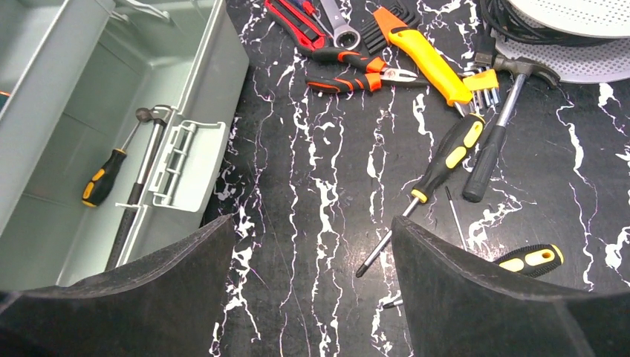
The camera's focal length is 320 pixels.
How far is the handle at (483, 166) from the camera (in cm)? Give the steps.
Actual size ~ 8.3 cm
Edges: (469, 201), (501, 126)
Size in pixels = sqrt((501 - 469)**2 + (201 - 126)**2) = 82 px
Distance from the camera = focal length * actual size / size in pixels = 320 * 8.3 / 82 = 32.4 cm
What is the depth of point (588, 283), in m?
0.27
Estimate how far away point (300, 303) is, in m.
0.33
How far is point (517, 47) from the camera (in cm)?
34.4
